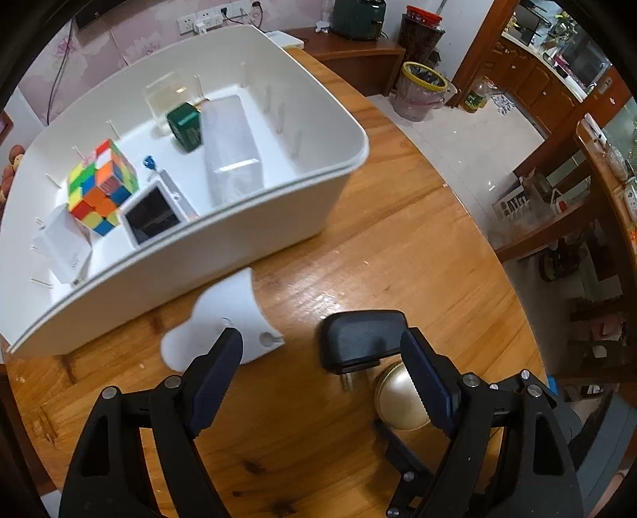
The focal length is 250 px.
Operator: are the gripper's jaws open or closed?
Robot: open
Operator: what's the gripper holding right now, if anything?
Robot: nothing
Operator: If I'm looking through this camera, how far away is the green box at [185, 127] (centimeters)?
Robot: About 16.5cm.
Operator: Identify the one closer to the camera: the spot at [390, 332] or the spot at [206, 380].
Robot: The spot at [206, 380].
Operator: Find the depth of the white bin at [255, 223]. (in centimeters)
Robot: About 11.0cm.
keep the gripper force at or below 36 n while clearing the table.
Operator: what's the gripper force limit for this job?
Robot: 36 n
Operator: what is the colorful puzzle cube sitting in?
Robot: the white dish rack or tub
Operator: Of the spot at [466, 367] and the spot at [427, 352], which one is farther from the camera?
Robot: The spot at [466, 367].
